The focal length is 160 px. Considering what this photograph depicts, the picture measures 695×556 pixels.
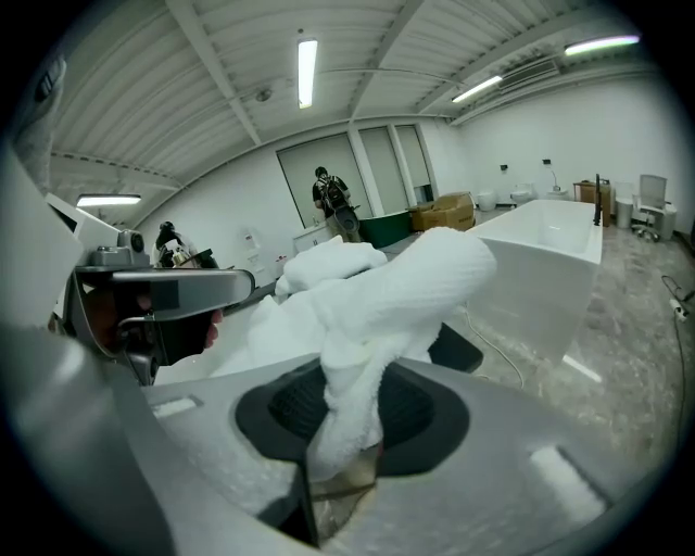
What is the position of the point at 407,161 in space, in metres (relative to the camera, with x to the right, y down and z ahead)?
(1.423, -2.775, 3.526)

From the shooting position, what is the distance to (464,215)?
2445 mm

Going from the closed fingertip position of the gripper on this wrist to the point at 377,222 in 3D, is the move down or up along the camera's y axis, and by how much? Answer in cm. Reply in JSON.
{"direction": "up", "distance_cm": 99.8}

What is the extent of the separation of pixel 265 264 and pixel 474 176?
19.692ft

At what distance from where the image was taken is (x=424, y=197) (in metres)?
3.950

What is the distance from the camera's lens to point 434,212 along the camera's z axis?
2.572 m

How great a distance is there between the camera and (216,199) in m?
2.622

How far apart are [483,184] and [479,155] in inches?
31.60

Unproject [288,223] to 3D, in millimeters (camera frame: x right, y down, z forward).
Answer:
(-1263, -1015, 3171)

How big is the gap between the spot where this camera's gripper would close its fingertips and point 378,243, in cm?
315.5

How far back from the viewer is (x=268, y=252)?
3.187m

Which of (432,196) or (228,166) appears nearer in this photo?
(228,166)

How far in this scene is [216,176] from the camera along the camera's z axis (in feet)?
8.194

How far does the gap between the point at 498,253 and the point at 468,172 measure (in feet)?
16.373

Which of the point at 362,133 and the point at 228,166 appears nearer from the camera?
the point at 228,166

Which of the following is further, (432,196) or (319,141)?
(432,196)

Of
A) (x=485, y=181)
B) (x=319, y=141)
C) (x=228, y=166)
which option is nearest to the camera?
(x=228, y=166)

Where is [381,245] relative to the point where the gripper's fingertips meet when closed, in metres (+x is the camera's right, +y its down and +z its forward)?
(0.617, -0.580, 3.053)

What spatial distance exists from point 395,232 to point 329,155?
85.96 inches

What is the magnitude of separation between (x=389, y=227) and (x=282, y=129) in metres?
2.833

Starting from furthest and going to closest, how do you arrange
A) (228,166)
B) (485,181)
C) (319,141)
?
(485,181)
(319,141)
(228,166)

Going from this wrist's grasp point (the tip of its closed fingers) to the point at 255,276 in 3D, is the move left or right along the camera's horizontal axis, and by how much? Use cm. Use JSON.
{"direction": "left", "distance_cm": 192.4}

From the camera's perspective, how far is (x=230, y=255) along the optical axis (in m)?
2.964

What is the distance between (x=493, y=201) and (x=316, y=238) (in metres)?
4.615

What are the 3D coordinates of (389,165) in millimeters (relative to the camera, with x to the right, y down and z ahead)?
(919, -2541, 3456)

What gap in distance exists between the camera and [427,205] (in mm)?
3016

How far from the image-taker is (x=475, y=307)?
0.950 metres
